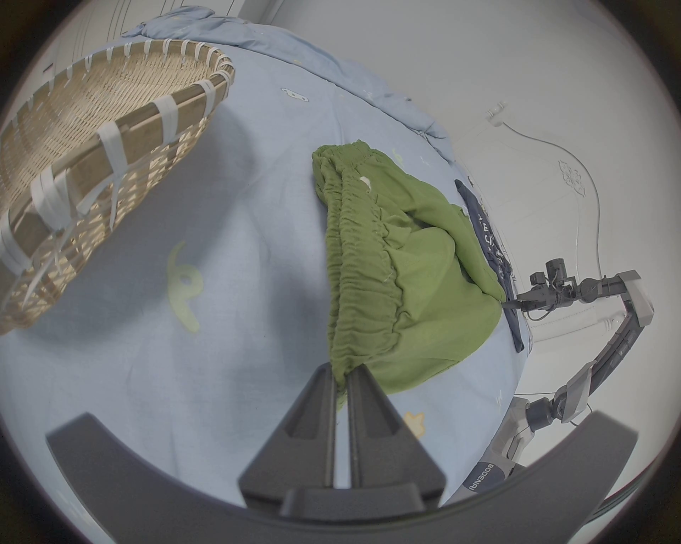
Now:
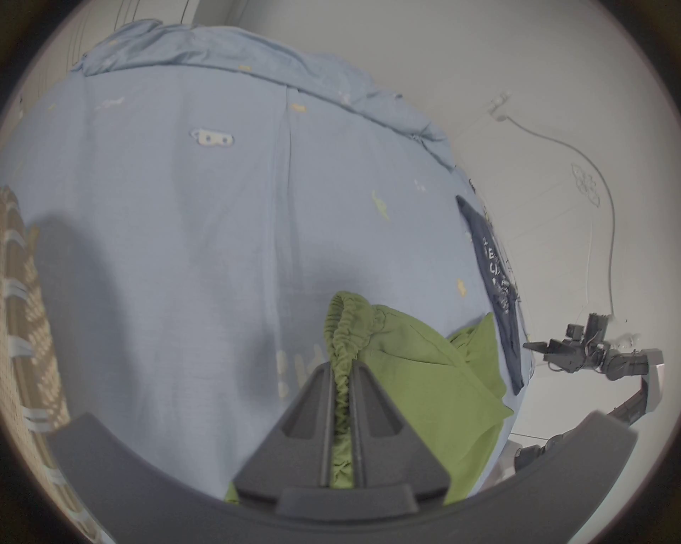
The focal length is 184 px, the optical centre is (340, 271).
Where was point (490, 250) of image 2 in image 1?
[484, 224]
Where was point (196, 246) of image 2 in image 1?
[301, 134]
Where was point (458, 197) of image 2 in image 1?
[456, 180]
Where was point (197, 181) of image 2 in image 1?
[294, 111]
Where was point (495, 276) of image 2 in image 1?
[490, 246]
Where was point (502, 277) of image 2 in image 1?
[497, 250]
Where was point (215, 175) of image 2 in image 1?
[304, 112]
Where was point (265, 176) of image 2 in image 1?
[331, 122]
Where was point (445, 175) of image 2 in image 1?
[446, 165]
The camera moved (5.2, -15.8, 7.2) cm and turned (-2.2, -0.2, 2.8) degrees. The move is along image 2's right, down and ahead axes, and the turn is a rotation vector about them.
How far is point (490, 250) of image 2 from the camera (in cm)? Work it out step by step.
In image 1: (484, 224)
Lens distortion: too large to triangulate
Depth: about 50.2 cm
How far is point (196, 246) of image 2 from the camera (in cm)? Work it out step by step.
In image 1: (301, 134)
Lens distortion: too large to triangulate
Depth: about 11.7 cm
